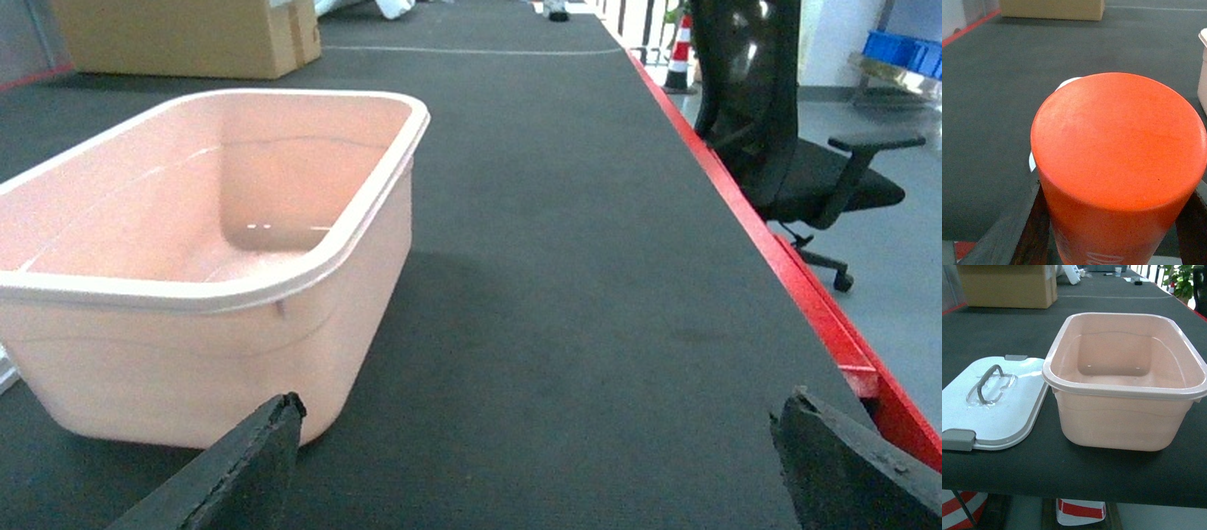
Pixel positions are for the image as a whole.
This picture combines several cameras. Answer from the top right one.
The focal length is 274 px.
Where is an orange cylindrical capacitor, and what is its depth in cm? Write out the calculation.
Pixel: (1119, 148)
Opposite edges: (1038, 170), (1205, 170)
Size in pixels = 1205 − 1038 = 167 px
Physical size ≈ 4.0 cm
Depth = focal length × physical size ÷ size in pixels = 274 × 4.0 ÷ 167 = 6.6 cm
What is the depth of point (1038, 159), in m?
0.065
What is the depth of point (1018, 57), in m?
0.811
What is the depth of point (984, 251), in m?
0.062
